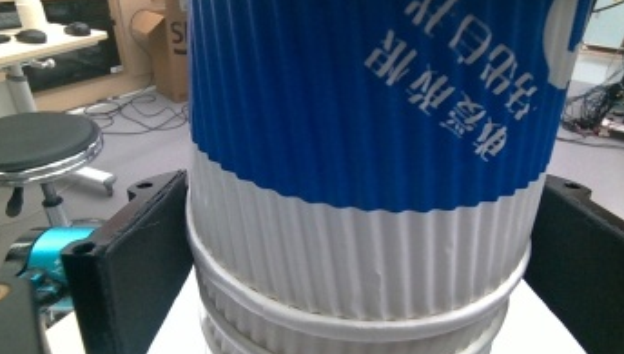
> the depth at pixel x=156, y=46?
about 2537 millimeters
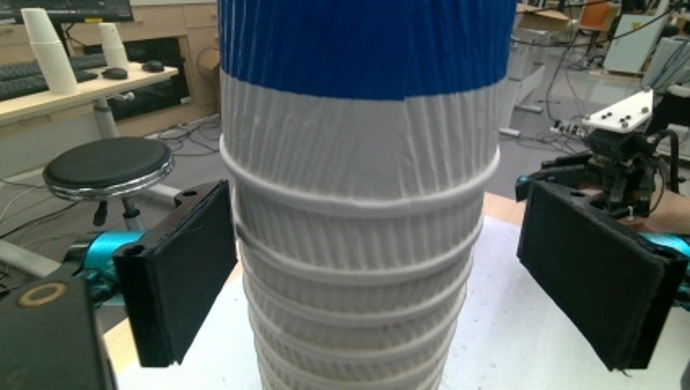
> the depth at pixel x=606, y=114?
about 381 millimeters
